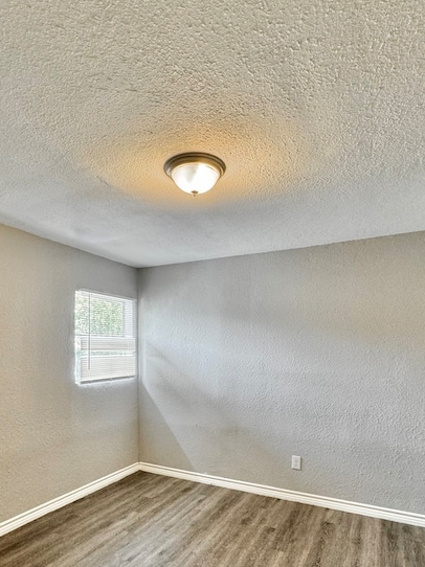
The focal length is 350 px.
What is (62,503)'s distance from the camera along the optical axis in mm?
2761

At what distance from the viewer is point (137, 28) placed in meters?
1.20

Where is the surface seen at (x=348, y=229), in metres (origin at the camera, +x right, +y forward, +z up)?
(1.08, 2.99, 0.38)

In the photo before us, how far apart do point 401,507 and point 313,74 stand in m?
3.08

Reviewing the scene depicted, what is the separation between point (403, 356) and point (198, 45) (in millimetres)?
2665

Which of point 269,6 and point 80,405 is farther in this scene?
point 80,405

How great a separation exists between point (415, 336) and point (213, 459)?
221 cm

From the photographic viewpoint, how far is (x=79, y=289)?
3.37 m

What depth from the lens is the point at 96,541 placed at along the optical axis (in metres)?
2.22

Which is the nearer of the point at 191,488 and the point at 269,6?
the point at 269,6

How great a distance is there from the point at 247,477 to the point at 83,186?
115 inches

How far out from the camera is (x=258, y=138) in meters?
1.75

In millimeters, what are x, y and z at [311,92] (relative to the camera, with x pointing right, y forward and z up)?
(360, 1479, 675)

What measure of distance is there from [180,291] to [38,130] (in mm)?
2411

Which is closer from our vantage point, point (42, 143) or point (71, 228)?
point (42, 143)

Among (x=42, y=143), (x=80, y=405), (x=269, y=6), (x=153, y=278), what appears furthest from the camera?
(x=153, y=278)

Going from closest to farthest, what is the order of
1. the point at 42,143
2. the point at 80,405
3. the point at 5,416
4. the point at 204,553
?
the point at 42,143 → the point at 204,553 → the point at 5,416 → the point at 80,405

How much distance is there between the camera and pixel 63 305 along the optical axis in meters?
3.18

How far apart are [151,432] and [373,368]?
2420 millimetres

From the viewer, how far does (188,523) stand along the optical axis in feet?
8.24

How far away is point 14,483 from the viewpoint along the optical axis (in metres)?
2.46

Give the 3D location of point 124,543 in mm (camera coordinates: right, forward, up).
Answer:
(-639, 2203, -1879)

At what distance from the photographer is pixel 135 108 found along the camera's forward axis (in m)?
1.54
